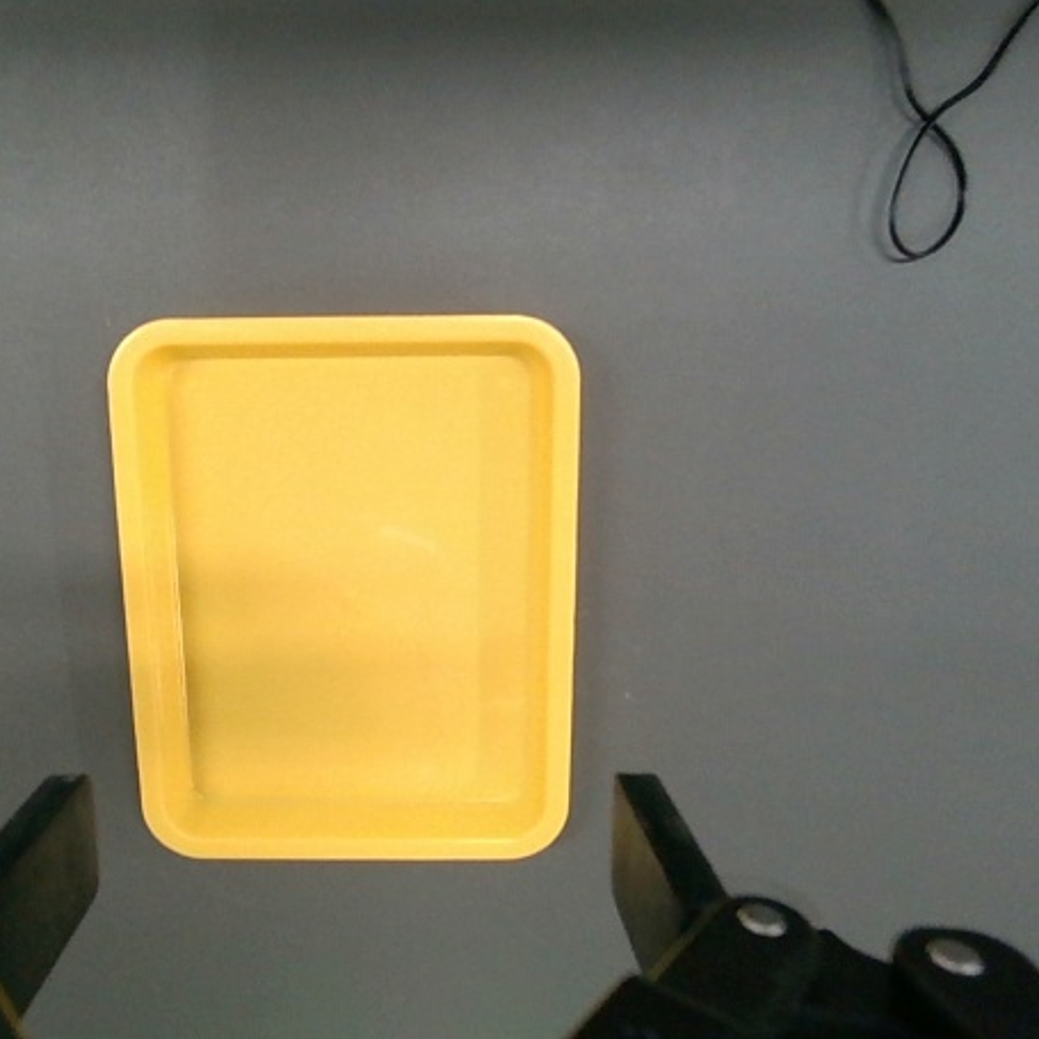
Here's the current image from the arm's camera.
Prompt: If I pad the canvas so the yellow tray near 345,489 ends up centred, which side needs the extra padding, right or left?
Response: Left

Prompt: Cutting the print down the middle and keeping only the right piece, would you still have most of the yellow tray near 345,489?
Response: No

